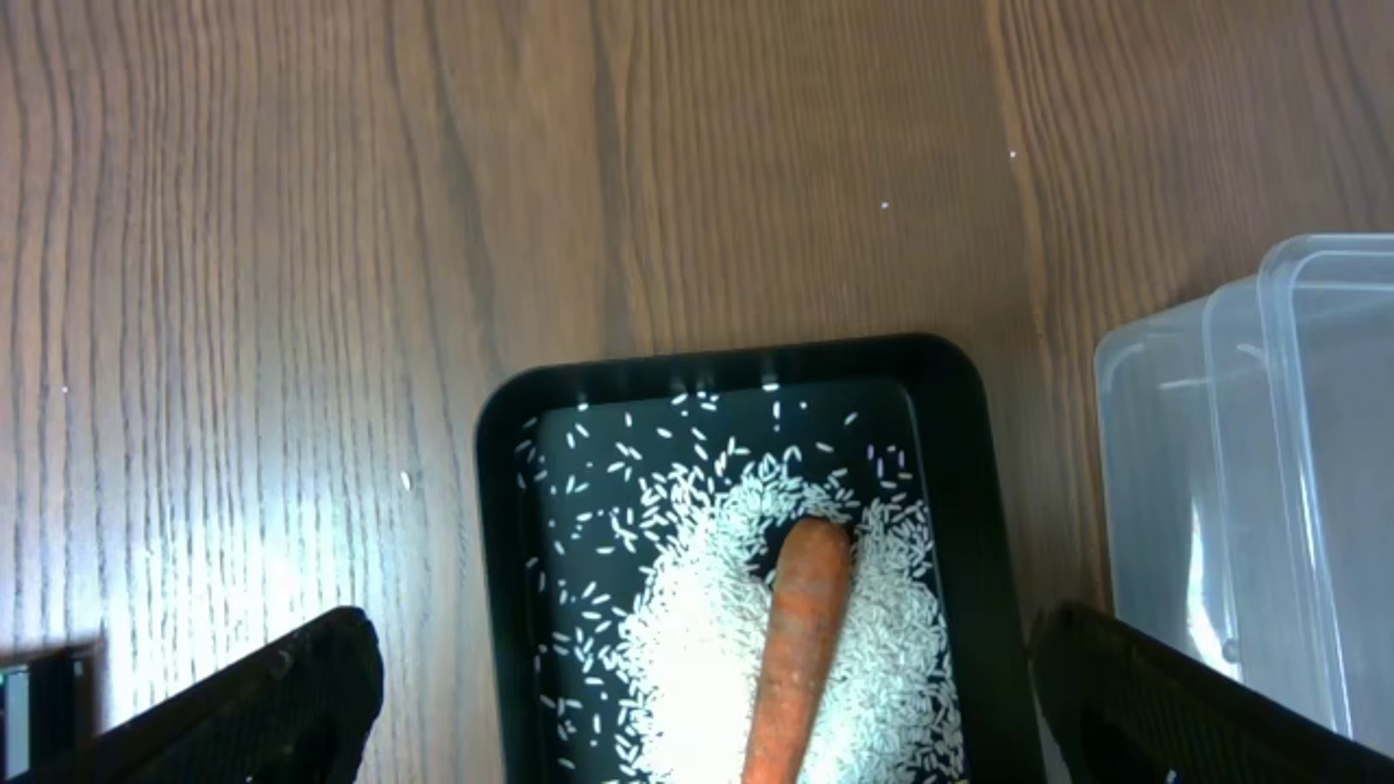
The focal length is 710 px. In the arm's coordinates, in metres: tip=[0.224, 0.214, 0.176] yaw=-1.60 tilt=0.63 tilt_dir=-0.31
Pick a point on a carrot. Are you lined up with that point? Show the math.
Carrot: pixel (815, 554)
Spot straight below the gripper: (602, 546)
Gap right in the image ≈ 0.078 m
Gap up in the image ≈ -0.001 m
Image right, in the arm's axes = (cos(yaw), sin(yaw)) = (cos(-1.60), sin(-1.60)) = (-0.029, -1.000)
Image up, in the arm's axes = (-sin(yaw), cos(yaw)) = (1.000, -0.029)
Move = gap right · image right + gap up · image up = 0.078 · (-0.029, -1.000) + (-0.001) · (1.000, -0.029) = (-0.003, -0.078) m
Goal = tip + move = (0.224, 0.214) + (-0.003, -0.078) = (0.221, 0.136) m
Distance to move = √((-0.003)² + (-0.078)²) = 0.078 m
Lined up (within 0.02 m)? 0.078 ≥ 0.02, so no
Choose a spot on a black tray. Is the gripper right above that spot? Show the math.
Black tray: pixel (902, 377)
Spot straight below the gripper: (602, 546)
Gap right in the image ≈ 0.123 m
Gap up in the image ≈ 0.071 m
Image right, in the arm's axes = (cos(yaw), sin(yaw)) = (cos(-1.60), sin(-1.60)) = (-0.029, -1.000)
Image up, in the arm's axes = (-sin(yaw), cos(yaw)) = (1.000, -0.029)
Move = gap right · image right + gap up · image up = 0.123 · (-0.029, -1.000) + 0.071 · (1.000, -0.029) = (0.067, -0.125) m
Goal = tip + move = (0.224, 0.214) + (0.067, -0.125) = (0.291, 0.089) m
Distance to move = √(0.067² + (-0.125)²) = 0.142 m
Lined up (within 0.02 m)? 0.142 ≥ 0.02, so no
